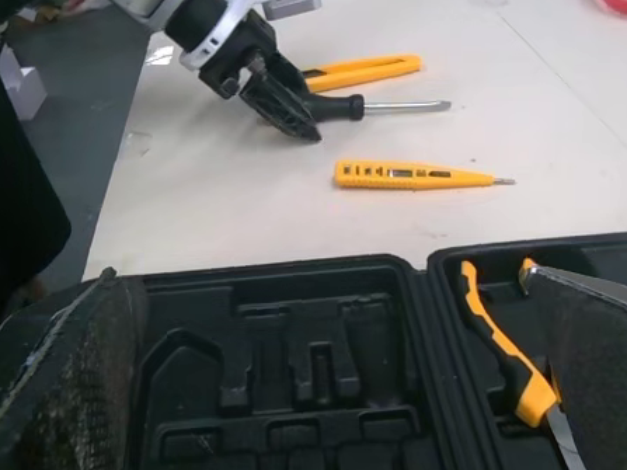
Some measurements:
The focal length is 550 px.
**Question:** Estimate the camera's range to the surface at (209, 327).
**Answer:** 283 mm

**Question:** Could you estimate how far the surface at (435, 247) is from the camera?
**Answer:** 340 mm

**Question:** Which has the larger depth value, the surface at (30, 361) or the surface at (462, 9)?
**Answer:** the surface at (462, 9)

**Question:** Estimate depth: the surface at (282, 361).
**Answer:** 271 mm

